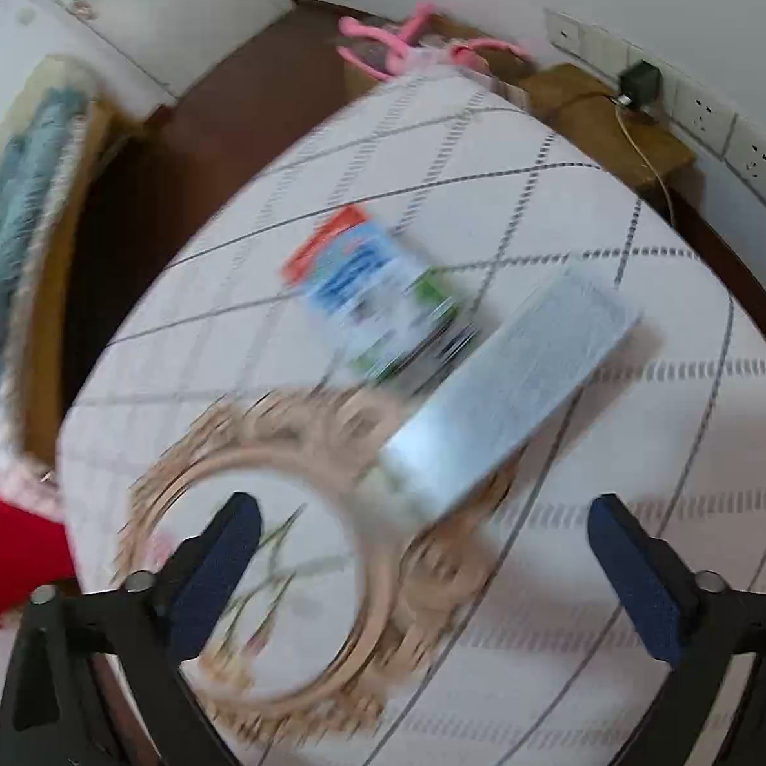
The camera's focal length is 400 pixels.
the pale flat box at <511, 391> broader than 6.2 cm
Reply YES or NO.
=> NO
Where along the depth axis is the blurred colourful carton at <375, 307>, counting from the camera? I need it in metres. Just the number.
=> 0.155
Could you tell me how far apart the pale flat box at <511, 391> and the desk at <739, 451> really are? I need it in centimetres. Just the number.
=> 10.4
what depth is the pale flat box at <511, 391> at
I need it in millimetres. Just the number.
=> 131
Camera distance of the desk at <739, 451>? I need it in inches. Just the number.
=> 4.9
